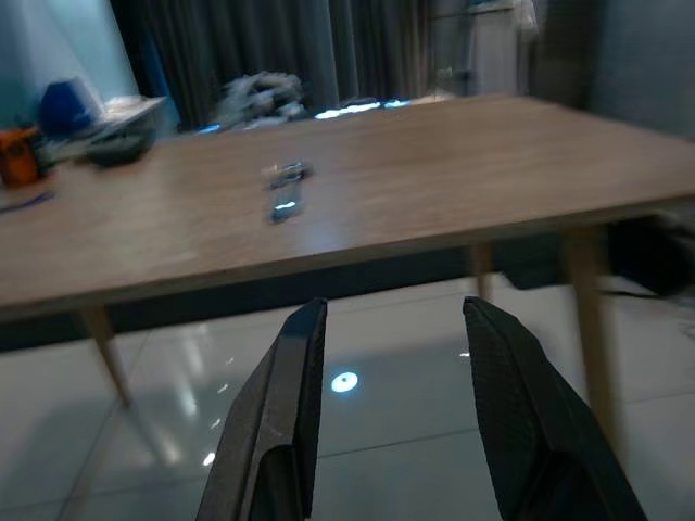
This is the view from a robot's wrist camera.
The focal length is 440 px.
In the real scene, the point at (493, 215) and the point at (285, 191) are separated by 25.8 cm, point to point.
From the viewpoint of this photo, the point at (105, 160) is 80.6 cm away.
The direct distance between the point at (316, 121) and the point at (105, 160) works out to 41.5 cm.
The estimated depth of the point at (138, 161) from the camera is 83.2 cm.
